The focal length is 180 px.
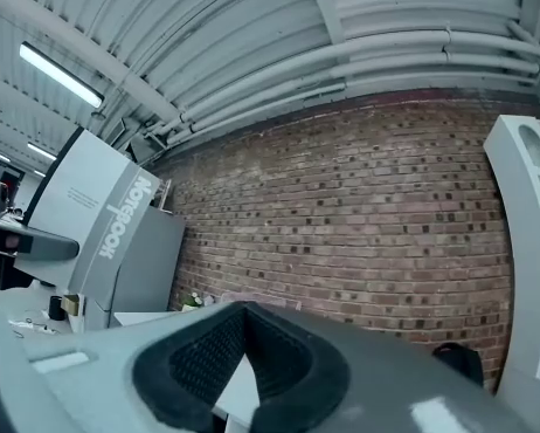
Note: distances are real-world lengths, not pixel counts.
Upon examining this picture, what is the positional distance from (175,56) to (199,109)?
0.631 metres

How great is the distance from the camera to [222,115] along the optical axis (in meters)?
1.482

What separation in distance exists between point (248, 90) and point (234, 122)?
1.075ft

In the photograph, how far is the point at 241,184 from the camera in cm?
143.2

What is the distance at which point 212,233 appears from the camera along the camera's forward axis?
1392 millimetres

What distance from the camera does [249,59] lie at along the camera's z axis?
4.268 feet

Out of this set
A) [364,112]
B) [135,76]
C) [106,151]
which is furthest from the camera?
[135,76]

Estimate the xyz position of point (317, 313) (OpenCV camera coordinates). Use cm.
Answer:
(26.8, 52.2, 89.8)

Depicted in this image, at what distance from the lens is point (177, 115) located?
179.6 centimetres

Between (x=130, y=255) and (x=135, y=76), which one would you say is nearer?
(x=130, y=255)

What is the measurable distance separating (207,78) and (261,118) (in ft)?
2.375

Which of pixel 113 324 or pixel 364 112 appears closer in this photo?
pixel 113 324

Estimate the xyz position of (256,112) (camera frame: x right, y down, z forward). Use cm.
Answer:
(-10.0, -91.6, 143.3)

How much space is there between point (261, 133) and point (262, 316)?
1665 mm

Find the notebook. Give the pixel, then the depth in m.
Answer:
(103, 232), 0.169 m

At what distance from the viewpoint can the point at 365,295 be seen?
0.833m

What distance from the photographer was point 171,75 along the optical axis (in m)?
1.392

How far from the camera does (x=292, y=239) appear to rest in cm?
110.0
